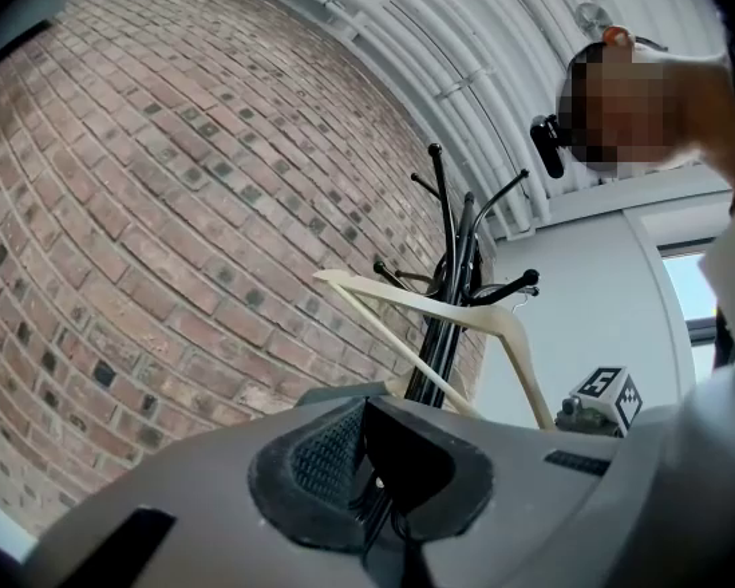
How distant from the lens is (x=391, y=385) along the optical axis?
0.333 meters

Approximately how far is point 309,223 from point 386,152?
1.695ft

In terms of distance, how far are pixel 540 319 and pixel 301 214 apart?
134.1 centimetres

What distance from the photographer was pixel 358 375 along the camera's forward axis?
1.717 ft

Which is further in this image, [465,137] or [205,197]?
[465,137]

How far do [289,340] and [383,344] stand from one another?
0.284 m

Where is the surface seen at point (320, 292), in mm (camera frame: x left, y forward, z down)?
(114, 484, -3)

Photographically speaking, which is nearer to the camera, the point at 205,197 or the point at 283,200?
the point at 205,197

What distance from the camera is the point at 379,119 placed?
0.736m

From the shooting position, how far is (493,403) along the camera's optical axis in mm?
907

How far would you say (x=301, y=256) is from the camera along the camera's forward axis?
461 millimetres

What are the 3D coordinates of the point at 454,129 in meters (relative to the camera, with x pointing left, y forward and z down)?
(-0.489, 0.905, -0.924)

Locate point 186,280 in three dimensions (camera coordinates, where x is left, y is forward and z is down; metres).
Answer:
(0.337, 0.302, -0.027)

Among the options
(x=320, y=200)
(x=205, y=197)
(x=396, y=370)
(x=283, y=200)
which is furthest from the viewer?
(x=396, y=370)

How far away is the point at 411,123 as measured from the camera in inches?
36.23

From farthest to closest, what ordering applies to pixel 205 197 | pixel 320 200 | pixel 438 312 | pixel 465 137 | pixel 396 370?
1. pixel 465 137
2. pixel 396 370
3. pixel 320 200
4. pixel 205 197
5. pixel 438 312

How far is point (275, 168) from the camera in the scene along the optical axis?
0.434 meters

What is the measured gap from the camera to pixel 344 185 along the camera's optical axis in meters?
0.570

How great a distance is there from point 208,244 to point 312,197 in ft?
0.926

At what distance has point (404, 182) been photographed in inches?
30.39

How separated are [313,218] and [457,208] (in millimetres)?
940

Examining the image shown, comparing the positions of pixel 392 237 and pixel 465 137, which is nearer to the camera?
pixel 392 237

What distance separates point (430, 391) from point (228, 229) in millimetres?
467
